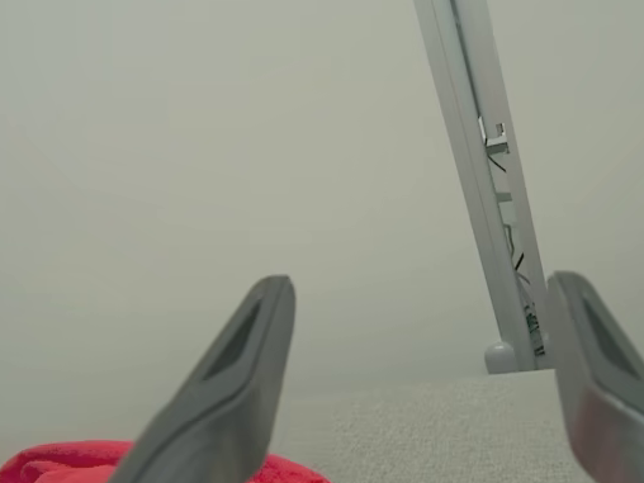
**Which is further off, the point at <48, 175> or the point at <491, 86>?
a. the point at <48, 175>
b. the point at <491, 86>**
a

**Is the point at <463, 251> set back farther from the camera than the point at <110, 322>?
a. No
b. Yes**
a

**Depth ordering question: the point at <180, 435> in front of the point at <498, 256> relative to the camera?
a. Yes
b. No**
a

